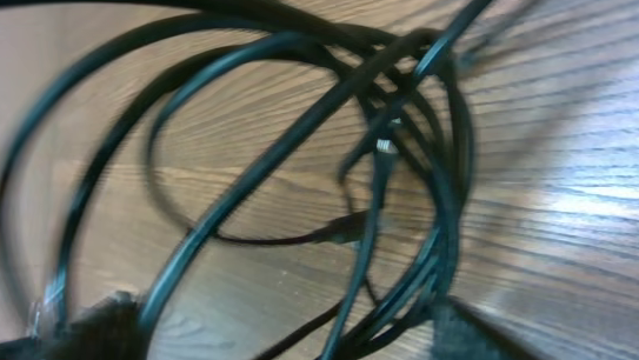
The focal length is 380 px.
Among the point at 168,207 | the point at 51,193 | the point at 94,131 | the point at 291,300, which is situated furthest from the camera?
the point at 51,193

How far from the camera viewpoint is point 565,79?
19.9cm

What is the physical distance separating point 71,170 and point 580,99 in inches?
30.98

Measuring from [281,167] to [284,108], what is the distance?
51 mm

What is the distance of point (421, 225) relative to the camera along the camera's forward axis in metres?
0.24

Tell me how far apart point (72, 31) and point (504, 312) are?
89.4cm

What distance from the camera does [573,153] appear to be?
19.6 centimetres

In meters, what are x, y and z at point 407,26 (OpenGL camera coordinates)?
(0.059, 0.103, -0.257)

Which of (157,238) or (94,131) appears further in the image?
(94,131)

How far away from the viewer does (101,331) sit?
0.232ft

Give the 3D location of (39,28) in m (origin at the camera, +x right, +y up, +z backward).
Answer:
(-0.580, 0.313, -0.741)

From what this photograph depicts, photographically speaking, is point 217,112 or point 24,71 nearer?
point 217,112

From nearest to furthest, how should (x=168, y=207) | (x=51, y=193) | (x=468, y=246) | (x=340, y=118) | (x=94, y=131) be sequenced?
(x=468, y=246)
(x=340, y=118)
(x=168, y=207)
(x=94, y=131)
(x=51, y=193)

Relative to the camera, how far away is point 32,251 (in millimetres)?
759

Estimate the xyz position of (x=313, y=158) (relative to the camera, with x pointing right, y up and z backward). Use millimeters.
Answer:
(-5, 17, -305)

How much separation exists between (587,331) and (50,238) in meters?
0.92

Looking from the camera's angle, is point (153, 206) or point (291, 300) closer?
point (291, 300)

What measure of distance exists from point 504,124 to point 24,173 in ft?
2.90

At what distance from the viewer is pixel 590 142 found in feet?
0.63

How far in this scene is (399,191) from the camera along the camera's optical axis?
25.6 cm

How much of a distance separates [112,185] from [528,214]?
1.832 feet

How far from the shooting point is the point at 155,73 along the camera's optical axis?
49.0cm

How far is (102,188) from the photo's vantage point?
590 mm
